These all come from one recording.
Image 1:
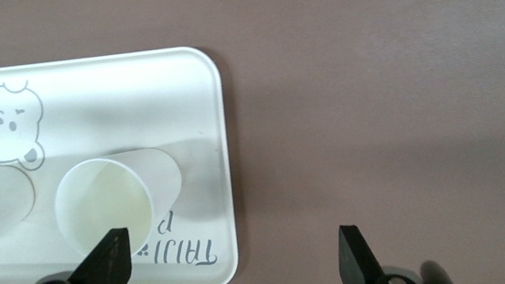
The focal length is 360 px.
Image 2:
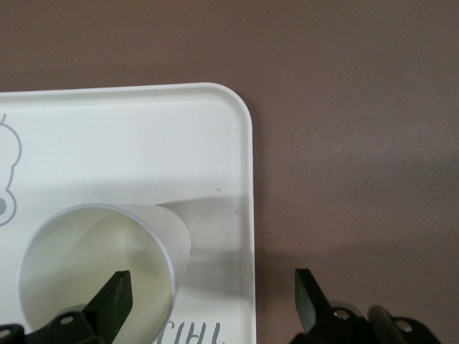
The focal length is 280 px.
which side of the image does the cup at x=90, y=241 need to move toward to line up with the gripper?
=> right
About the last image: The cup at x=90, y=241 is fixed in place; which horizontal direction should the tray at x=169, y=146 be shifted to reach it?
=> left
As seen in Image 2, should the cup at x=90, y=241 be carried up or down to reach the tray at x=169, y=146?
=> up
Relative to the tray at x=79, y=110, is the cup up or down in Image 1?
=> down
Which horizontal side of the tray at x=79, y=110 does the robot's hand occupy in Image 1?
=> right
